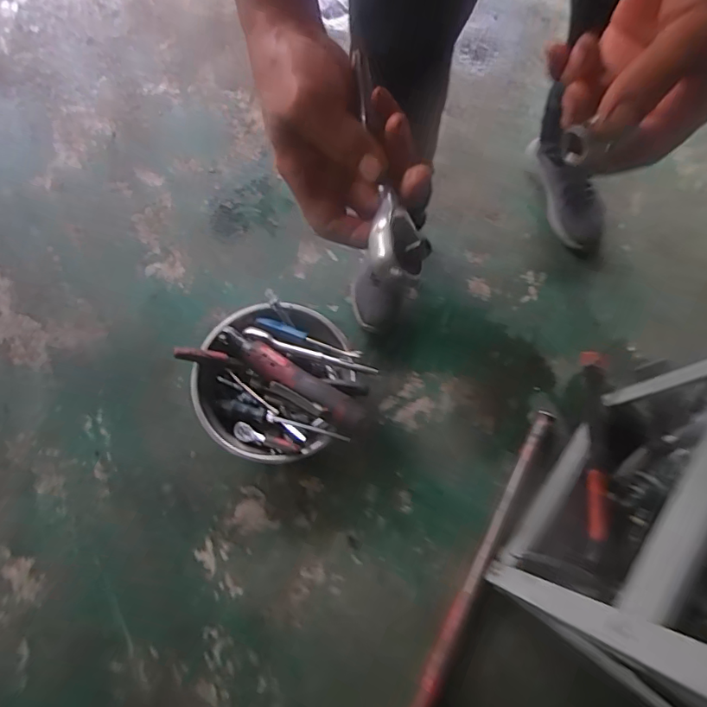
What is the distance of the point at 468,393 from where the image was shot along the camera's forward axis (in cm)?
93.1

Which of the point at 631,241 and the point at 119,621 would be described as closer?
the point at 119,621

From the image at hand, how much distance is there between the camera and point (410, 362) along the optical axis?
0.95m

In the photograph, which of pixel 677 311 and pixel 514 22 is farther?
pixel 514 22

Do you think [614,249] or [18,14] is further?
[18,14]

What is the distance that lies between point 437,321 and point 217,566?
23.05 inches

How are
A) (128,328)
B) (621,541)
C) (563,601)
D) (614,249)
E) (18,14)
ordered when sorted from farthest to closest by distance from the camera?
(18,14) → (614,249) → (128,328) → (621,541) → (563,601)

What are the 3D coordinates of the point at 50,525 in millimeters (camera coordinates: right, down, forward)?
(-492, 279, 817)

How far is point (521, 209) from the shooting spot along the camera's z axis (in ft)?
3.50

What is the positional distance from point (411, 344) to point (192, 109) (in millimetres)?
714

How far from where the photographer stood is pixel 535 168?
108.4cm

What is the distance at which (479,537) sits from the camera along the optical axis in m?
0.83

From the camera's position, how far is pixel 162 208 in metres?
1.03

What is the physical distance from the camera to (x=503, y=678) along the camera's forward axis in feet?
2.57

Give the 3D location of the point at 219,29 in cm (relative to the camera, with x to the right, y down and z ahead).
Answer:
(-31.8, -76.6, 119.1)

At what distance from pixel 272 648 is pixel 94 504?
1.221 ft

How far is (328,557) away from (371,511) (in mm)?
101

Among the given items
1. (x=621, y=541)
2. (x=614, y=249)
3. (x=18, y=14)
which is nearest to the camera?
(x=621, y=541)

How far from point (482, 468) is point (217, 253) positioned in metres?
0.65

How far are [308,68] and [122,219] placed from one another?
2.884 feet

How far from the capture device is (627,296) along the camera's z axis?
1000mm

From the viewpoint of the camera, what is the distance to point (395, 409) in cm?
92.1

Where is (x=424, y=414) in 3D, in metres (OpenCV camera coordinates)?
(0.131, 0.112, 0.922)
